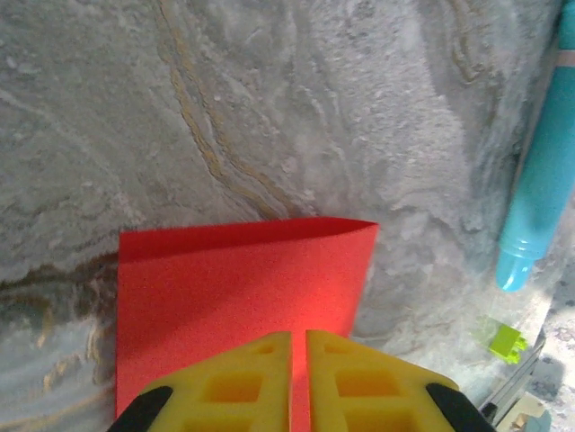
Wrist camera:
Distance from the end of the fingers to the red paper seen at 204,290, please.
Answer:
34 mm
